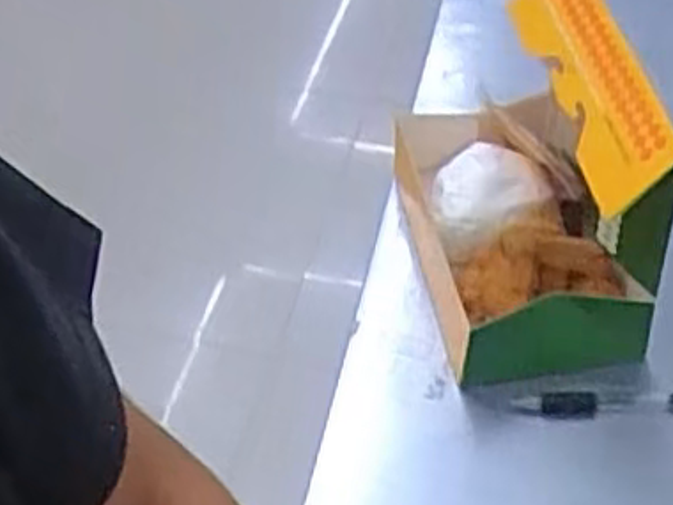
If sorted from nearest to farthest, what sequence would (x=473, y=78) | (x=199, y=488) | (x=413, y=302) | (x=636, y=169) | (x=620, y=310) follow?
(x=199, y=488), (x=636, y=169), (x=620, y=310), (x=413, y=302), (x=473, y=78)

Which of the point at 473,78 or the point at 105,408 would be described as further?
the point at 473,78

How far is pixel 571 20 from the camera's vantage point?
0.600 m

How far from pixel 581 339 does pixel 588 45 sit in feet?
0.528

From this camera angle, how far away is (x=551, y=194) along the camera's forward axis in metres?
0.651

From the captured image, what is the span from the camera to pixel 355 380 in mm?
643

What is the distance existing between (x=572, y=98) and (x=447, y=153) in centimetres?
12.7

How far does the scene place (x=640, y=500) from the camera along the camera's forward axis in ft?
1.879

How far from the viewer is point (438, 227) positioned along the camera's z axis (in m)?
0.679

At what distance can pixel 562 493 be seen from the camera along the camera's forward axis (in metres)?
0.582

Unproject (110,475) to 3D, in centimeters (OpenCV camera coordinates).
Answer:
(-7.4, 7.3, 36.9)

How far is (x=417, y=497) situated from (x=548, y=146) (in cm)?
21.4

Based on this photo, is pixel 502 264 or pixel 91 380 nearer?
pixel 91 380

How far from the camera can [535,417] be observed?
62.4 centimetres

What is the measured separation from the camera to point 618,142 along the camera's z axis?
0.555 meters

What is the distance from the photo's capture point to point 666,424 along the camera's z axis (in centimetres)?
61.6

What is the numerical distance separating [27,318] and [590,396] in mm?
379

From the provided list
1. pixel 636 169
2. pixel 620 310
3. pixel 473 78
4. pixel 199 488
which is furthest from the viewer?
pixel 473 78

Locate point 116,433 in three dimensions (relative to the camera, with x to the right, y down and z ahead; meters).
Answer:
(-0.073, 0.060, 0.372)

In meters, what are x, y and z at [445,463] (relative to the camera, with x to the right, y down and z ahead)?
(0.058, 0.113, 0.607)

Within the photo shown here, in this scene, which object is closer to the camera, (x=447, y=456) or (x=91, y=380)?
(x=91, y=380)
